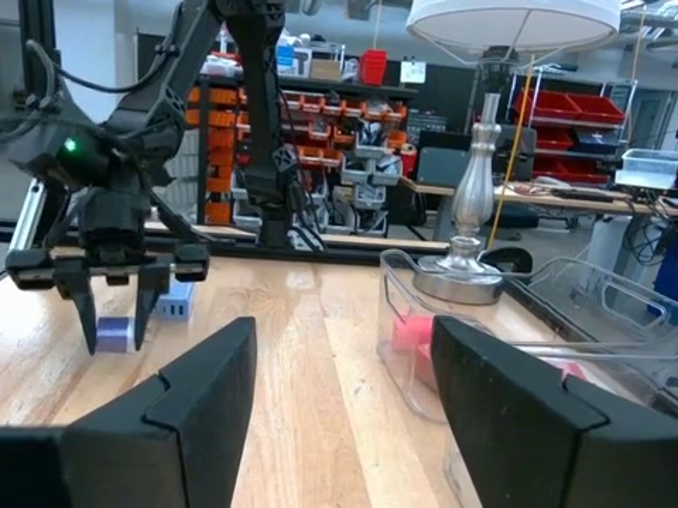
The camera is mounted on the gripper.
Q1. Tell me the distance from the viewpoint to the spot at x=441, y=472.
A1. I'd say 1.1 ft.

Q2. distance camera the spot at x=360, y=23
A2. About 15.5 ft from the camera.

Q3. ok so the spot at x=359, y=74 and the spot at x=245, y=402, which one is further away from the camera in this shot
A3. The spot at x=359, y=74, it's more distant.

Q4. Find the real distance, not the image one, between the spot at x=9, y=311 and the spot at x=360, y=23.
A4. Around 16.2 ft, point to point.

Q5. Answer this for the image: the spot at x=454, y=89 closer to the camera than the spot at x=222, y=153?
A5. No

